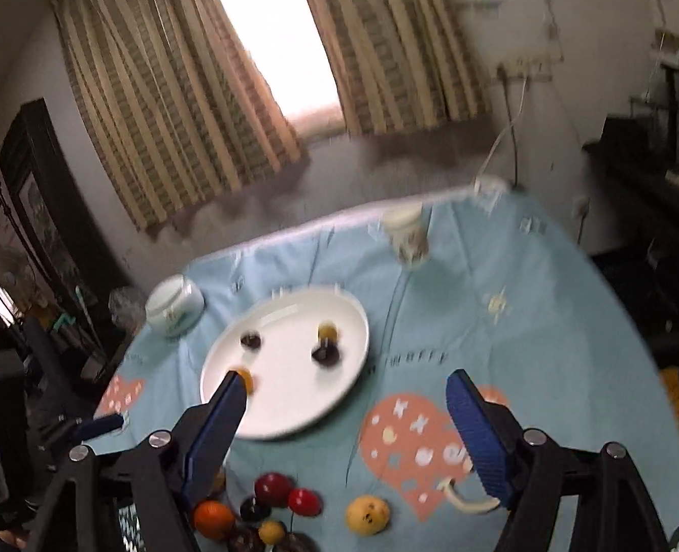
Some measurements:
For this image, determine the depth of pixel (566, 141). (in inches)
~34.5 inches.
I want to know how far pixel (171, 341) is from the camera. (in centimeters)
~57.8 centimeters.
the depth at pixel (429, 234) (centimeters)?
~54.2 centimeters.
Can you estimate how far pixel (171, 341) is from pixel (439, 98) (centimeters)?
~94.7 centimeters.
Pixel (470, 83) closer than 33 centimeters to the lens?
No.
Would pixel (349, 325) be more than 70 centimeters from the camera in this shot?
No.
